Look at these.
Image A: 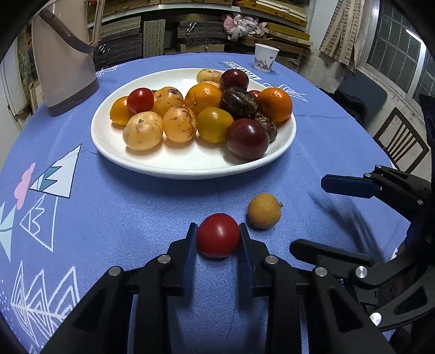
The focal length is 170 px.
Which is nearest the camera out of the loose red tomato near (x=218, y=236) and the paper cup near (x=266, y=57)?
The loose red tomato, I think.
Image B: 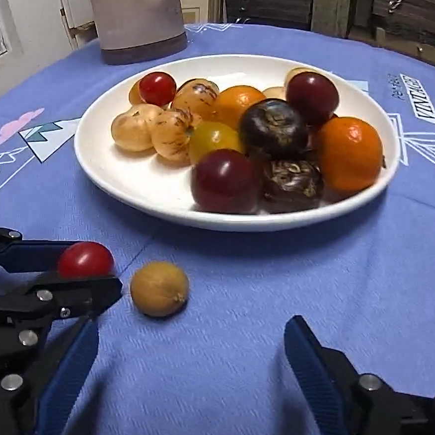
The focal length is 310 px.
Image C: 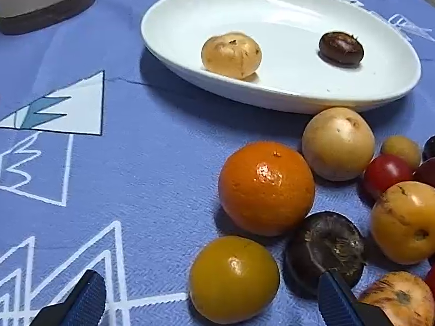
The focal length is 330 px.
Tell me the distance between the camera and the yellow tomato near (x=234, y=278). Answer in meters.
It's 0.123 m away.
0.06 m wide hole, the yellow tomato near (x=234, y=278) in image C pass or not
Yes
